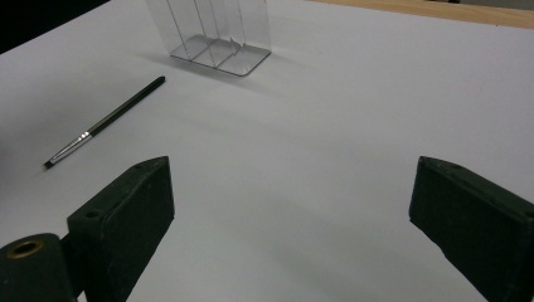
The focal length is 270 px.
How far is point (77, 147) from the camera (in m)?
0.261
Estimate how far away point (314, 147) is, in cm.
22.4
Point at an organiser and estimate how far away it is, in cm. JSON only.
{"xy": [217, 38], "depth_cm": 27.8}
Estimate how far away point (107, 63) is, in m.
0.361
